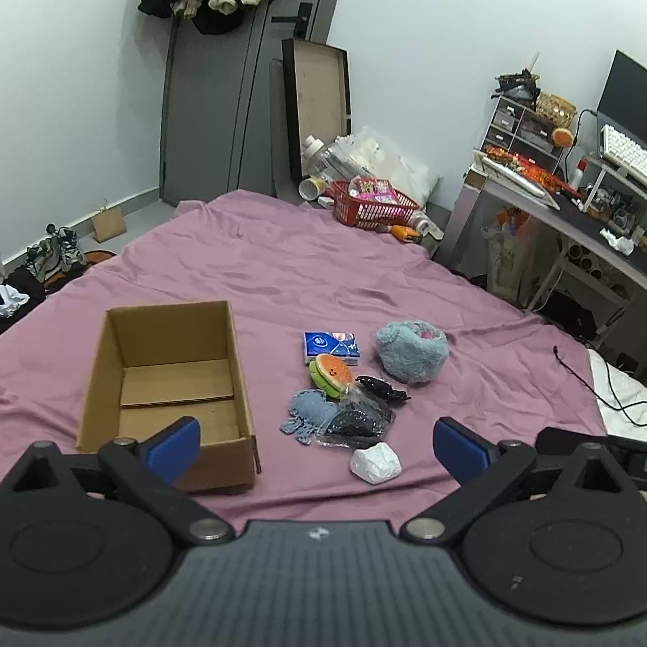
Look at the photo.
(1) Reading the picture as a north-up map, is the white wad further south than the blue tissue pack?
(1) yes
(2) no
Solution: 1
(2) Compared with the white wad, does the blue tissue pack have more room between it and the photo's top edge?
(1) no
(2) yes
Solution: 1
